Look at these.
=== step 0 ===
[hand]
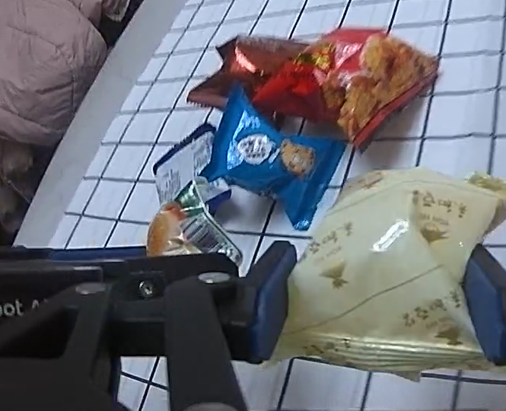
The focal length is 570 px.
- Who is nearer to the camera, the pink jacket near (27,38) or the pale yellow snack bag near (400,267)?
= pale yellow snack bag
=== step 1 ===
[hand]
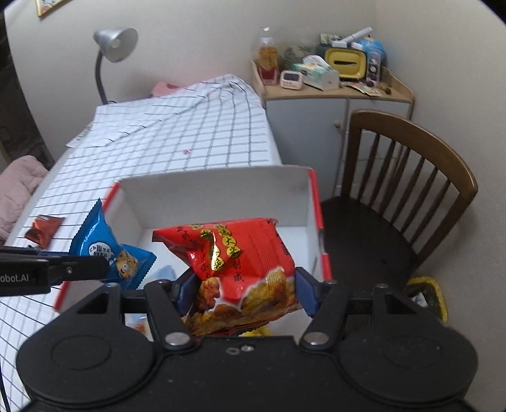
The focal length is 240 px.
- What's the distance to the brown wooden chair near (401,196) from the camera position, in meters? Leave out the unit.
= 0.659
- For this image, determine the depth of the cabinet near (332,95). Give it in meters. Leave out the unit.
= 0.693
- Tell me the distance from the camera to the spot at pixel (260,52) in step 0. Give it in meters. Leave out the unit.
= 0.415
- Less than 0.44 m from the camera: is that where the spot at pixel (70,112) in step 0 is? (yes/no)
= no
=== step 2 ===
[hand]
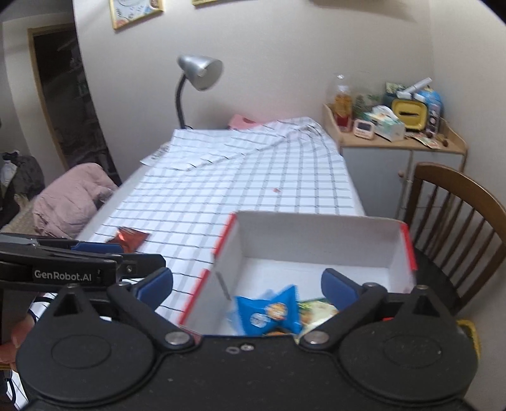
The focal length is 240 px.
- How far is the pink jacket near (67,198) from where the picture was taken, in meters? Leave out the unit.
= 0.956
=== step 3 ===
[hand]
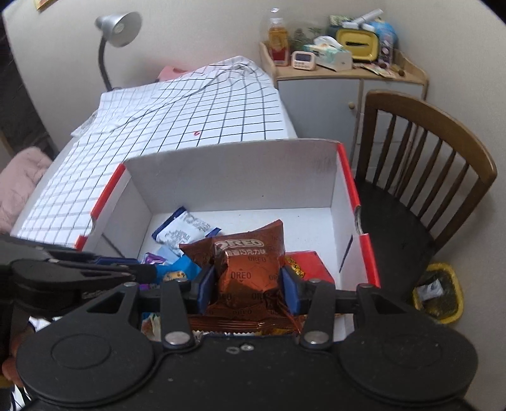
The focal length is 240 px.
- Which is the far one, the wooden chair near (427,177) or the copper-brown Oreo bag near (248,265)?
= wooden chair
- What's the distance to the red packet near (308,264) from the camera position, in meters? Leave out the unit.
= 0.205
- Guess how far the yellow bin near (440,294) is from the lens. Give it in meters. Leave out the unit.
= 0.643
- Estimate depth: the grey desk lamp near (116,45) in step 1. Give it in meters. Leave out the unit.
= 0.535
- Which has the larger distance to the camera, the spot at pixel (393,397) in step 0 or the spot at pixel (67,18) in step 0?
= spot at pixel (67,18) in step 0
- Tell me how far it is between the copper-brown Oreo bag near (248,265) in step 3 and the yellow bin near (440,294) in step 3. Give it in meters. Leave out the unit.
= 0.939
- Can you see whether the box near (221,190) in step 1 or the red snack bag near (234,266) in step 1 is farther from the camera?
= box
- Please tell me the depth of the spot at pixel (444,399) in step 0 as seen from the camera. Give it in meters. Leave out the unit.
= 0.263
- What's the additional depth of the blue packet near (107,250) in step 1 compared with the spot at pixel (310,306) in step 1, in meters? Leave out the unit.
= 0.065
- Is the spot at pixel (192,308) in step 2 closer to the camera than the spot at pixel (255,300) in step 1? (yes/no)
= no
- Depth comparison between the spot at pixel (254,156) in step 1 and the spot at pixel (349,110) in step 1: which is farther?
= spot at pixel (349,110) in step 1
